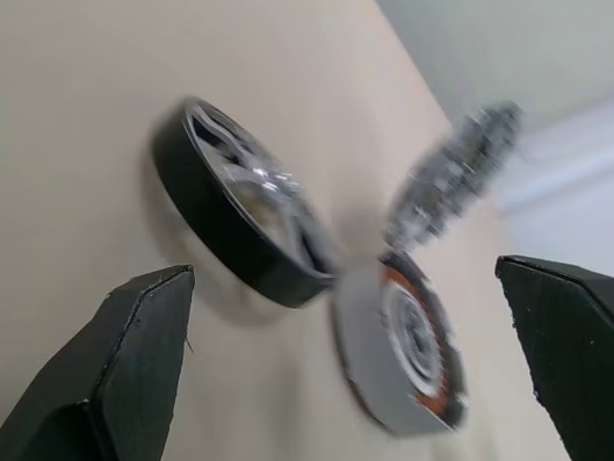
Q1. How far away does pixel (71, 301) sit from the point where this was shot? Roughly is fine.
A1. 10 cm

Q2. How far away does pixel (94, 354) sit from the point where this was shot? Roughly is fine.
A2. 6 cm

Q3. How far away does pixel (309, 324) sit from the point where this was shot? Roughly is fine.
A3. 18 cm

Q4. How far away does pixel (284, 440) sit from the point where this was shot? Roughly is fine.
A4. 14 cm

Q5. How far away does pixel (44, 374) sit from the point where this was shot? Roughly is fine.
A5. 6 cm

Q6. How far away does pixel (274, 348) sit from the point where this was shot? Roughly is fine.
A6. 15 cm

